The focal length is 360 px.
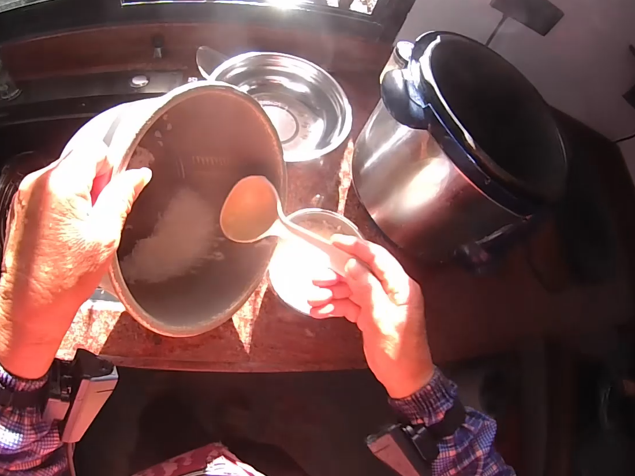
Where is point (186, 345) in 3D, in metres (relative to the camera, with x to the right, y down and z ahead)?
(-0.164, 0.138, 0.417)

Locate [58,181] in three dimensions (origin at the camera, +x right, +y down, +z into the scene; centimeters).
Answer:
(-13.6, -3.3, 15.2)

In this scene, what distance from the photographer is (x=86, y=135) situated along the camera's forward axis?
0.263 metres

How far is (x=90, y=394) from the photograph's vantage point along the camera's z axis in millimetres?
176

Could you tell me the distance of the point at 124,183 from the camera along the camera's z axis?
20.4 cm

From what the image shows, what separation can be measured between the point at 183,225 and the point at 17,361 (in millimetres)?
312

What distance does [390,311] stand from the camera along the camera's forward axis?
28.8 cm

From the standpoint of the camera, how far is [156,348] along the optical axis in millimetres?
402

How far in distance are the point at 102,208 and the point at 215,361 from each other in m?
0.295

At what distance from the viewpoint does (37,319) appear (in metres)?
0.143

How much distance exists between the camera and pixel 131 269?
390 mm

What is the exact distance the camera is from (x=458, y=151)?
1.073 ft

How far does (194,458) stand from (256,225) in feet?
1.080

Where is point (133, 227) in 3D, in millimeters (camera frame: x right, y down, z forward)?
(-225, -15, 397)

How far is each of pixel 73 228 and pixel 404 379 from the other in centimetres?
26.4

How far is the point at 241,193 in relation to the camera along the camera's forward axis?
1.271 feet

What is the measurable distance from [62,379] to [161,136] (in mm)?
327
